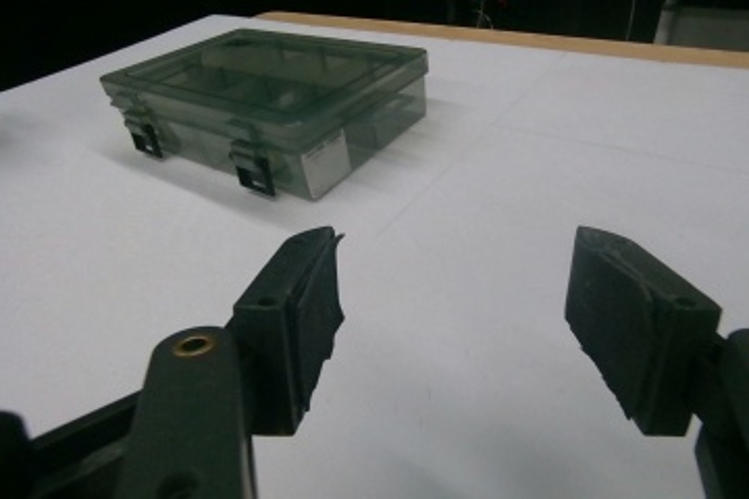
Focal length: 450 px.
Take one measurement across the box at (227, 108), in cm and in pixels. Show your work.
True size ≈ 21.3 cm
Edge pixels: (109, 95), (407, 128)
Apparent size = √((407 − 109)² + (128 − 95)²) = 300 px
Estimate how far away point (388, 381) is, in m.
0.17
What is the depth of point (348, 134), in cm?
26.5
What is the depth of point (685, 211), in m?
0.23
